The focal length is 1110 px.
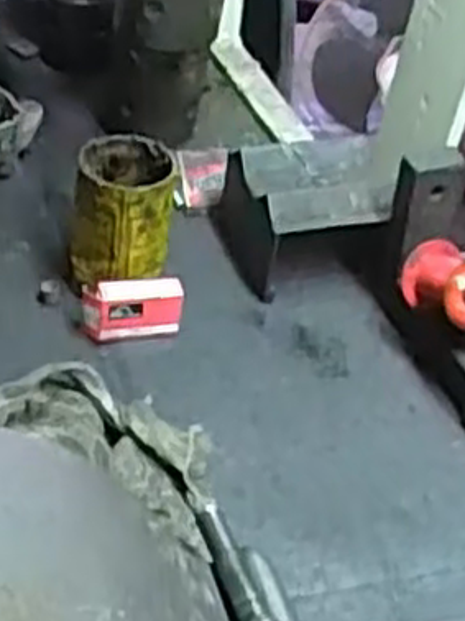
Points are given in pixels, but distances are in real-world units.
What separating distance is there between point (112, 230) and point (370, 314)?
229mm

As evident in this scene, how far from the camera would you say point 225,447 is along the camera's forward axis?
768 millimetres

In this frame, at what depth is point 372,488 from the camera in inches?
30.46

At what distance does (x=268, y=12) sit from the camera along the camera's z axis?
46.30 inches

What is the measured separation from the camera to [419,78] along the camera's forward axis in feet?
3.880

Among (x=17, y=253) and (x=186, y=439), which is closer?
(x=186, y=439)

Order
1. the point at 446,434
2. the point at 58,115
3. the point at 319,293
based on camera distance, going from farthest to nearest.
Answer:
1. the point at 58,115
2. the point at 319,293
3. the point at 446,434

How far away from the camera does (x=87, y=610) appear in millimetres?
350

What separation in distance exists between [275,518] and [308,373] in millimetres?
140

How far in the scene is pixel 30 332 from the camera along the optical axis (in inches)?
33.39

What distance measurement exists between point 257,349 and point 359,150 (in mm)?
196

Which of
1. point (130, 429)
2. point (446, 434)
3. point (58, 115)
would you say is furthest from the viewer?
point (58, 115)

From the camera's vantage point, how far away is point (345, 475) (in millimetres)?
780

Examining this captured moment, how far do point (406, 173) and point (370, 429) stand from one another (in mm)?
190

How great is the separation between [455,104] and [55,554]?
0.870 metres

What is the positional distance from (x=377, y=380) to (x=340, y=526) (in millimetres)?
145

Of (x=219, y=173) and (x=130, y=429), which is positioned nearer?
(x=130, y=429)

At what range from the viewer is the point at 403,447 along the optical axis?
0.809 m

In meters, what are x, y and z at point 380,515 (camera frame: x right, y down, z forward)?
(0.096, 0.133, 0.761)

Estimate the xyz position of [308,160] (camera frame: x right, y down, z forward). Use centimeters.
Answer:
(6.2, -12.5, 92.2)

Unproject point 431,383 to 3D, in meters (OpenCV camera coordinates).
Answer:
(0.147, 0.053, 0.856)

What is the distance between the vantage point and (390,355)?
884 mm

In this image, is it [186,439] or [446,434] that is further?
[446,434]
